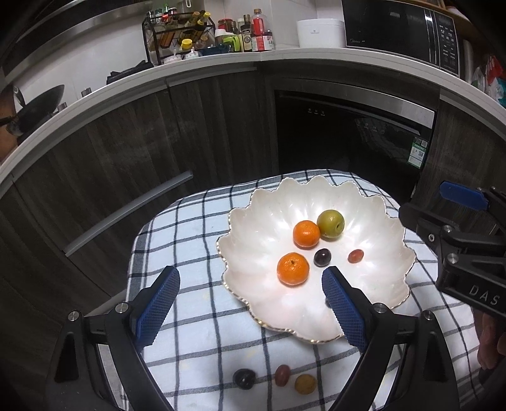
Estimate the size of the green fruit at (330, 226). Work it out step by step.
True size ~ 4.8 cm
Opposite edges: (330, 209), (330, 239)
Apparent size = 239 - 209 = 30 px
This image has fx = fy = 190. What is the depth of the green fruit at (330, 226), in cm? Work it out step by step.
Distance from the camera = focal length * true size / apparent size = 190 * 4.8 / 30 = 30.4 cm
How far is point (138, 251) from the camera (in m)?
0.336
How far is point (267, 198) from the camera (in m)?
0.339
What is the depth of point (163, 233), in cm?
37.1
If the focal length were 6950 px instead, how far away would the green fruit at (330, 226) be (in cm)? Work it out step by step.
Distance from the camera = focal length * true size / apparent size = 6950 * 4.8 / 30 = 1112.0 cm
